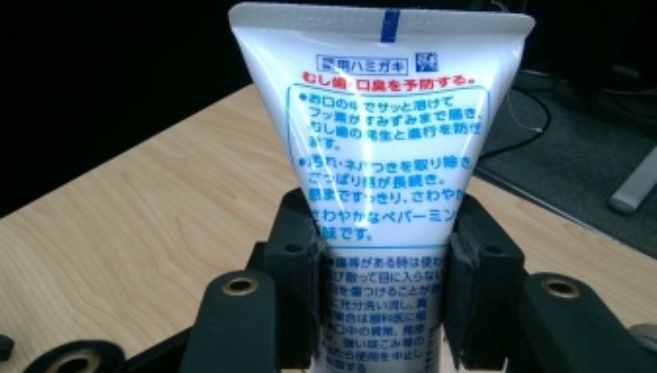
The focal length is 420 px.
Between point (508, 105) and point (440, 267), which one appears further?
point (508, 105)

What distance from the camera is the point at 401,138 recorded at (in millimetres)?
86

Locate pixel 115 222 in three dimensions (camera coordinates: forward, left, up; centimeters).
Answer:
(43.2, 21.6, -3.7)

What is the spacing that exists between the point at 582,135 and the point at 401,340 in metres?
1.617

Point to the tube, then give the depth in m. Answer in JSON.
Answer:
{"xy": [383, 168], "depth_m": 0.086}

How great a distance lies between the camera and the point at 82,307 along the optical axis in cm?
35.8

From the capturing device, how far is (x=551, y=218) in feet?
1.249

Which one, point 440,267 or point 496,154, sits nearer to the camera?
point 440,267

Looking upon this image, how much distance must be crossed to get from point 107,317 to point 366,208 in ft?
1.119

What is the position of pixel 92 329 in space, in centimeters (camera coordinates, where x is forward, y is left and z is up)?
(34.2, 19.3, -11.7)

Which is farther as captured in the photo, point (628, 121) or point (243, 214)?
point (628, 121)

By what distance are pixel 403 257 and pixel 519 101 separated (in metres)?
1.719

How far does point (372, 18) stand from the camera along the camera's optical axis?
87mm

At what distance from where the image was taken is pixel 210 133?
535 mm

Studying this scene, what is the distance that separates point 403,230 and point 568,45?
1619mm

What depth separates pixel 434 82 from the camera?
8.7cm

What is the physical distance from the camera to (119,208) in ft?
1.464

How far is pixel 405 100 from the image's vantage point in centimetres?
8.7
